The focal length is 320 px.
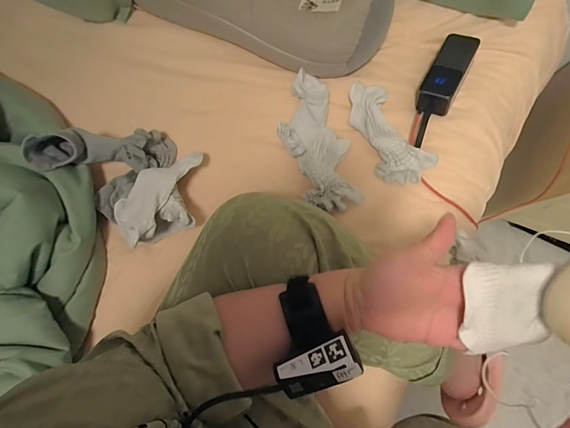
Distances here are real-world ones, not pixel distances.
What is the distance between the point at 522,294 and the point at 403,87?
1.429 ft

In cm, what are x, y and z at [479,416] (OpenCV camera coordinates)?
(27.9, 29.0, 46.4)

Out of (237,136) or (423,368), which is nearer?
(423,368)

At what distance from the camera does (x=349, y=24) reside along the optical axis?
49.9cm

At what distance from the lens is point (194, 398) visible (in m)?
0.275

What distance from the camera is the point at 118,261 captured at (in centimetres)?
52.9

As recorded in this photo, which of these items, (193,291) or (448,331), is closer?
(448,331)

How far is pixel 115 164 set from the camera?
0.561 metres

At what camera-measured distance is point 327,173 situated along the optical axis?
0.501m

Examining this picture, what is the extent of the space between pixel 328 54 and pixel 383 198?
250mm

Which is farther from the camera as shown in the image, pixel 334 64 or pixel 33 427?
pixel 334 64

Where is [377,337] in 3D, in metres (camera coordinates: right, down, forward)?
(0.118, 0.158, 0.417)

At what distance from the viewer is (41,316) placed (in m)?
0.451

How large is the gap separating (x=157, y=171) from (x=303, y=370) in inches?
14.34

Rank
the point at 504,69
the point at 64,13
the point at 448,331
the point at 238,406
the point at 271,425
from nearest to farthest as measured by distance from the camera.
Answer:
the point at 448,331
the point at 238,406
the point at 271,425
the point at 504,69
the point at 64,13

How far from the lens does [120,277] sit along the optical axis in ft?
1.736

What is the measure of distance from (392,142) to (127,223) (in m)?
0.433

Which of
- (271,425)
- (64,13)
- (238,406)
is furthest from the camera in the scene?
(64,13)

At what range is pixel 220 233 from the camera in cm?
36.9

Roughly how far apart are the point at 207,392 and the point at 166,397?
1.32 inches

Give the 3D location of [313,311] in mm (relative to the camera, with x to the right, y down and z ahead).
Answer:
(25, 85, 284)

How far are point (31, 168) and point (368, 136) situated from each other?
526 millimetres

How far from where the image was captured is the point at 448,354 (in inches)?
18.47
